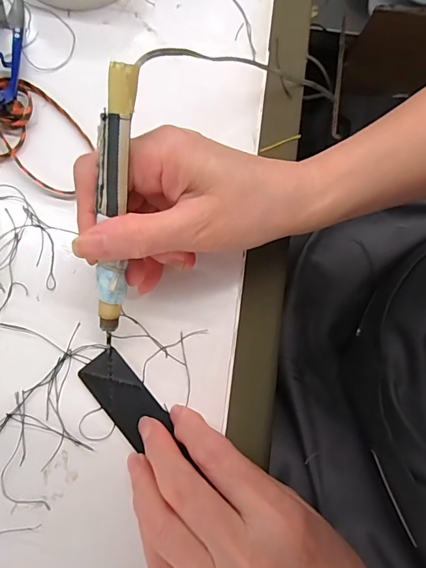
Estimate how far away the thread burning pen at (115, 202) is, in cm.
19.8
